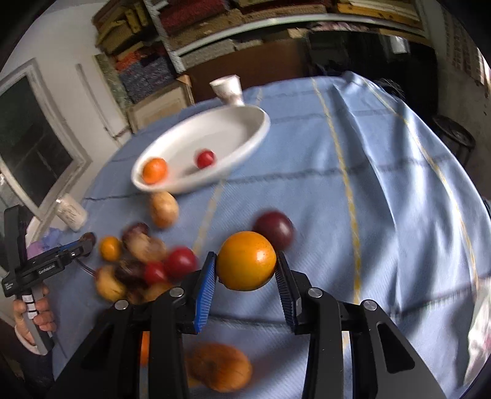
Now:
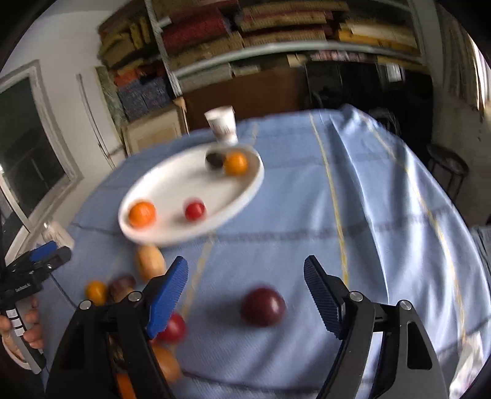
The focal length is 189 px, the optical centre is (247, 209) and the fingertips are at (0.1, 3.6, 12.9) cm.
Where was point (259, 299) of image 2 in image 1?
[269, 221]
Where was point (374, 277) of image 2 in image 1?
[379, 210]
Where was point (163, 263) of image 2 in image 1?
[176, 205]
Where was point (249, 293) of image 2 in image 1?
[259, 216]
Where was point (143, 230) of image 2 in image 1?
[156, 183]
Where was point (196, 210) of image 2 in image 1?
[206, 157]
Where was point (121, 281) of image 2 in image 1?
[135, 229]
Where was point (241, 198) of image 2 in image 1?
[248, 146]
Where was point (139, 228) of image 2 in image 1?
[152, 182]
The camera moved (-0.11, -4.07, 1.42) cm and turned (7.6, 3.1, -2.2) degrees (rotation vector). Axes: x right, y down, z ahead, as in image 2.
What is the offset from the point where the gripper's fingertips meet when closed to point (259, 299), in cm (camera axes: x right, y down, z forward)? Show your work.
Same point in image 1: (269, 221)
Lens distortion: too large to triangulate
Depth by eye ≈ 13.4 cm
Right of the camera ≈ 0.9 cm
Down from the camera ≈ 6.9 cm
Offset = (right, down, depth) − fingertips = (0.9, 6.9, 13.4) − (0.1, 3.6, 12.9) = (0.8, 3.3, 0.5) cm
Between the fingers? no
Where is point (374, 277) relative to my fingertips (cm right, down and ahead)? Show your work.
Same point in image 1: (379, 210)
Lens distortion: too large to triangulate
Depth by eye ≈ 14.0 cm
Right of the camera ≈ 12.0 cm
Down from the camera ≈ 6.4 cm
Offset = (right, down, depth) − fingertips = (12.0, 6.4, 14.0) − (0.1, 3.6, 12.9) = (11.9, 2.8, 1.1) cm
Between the fingers? no
